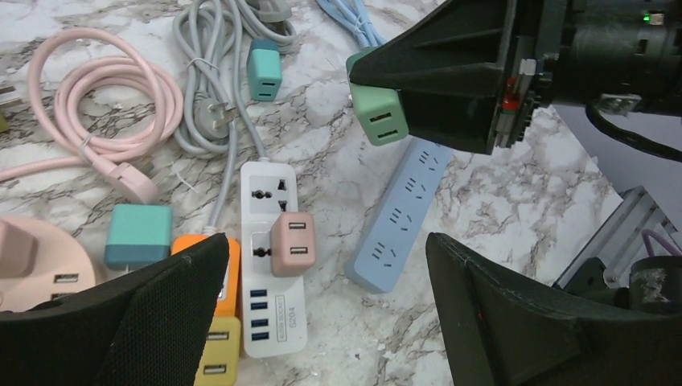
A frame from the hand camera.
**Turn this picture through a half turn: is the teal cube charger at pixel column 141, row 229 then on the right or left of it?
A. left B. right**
B. right

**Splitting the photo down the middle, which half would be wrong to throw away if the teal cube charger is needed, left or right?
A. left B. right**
A. left

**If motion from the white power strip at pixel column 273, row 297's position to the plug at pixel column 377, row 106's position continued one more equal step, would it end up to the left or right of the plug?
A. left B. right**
B. right

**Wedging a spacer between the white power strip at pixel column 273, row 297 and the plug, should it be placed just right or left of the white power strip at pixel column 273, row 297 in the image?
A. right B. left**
A. right

